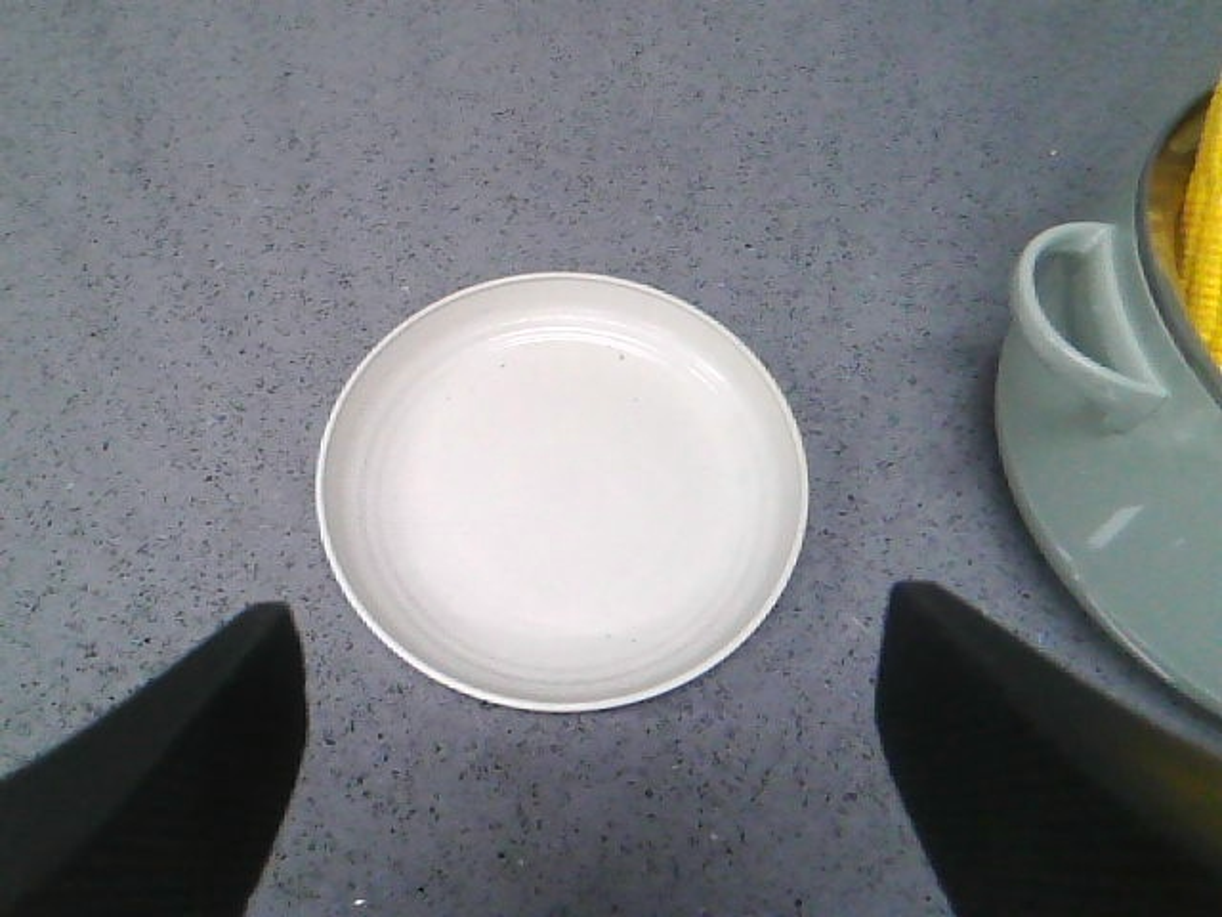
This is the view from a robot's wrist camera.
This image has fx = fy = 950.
> Hey, how wide's the white plate at (564, 488)?
0.194 m
> From this vantage point, how far off is the white plate at (564, 488)?
0.397 m
